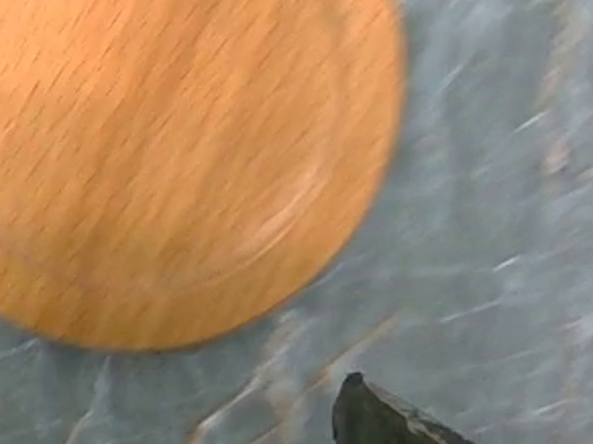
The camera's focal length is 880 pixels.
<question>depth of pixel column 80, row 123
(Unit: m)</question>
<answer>Close to 0.143 m.</answer>
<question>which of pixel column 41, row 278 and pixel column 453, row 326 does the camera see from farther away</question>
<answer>Pixel column 453, row 326 lies farther out.</answer>
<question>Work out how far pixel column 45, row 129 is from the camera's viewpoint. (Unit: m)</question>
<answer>About 0.141 m from the camera.</answer>
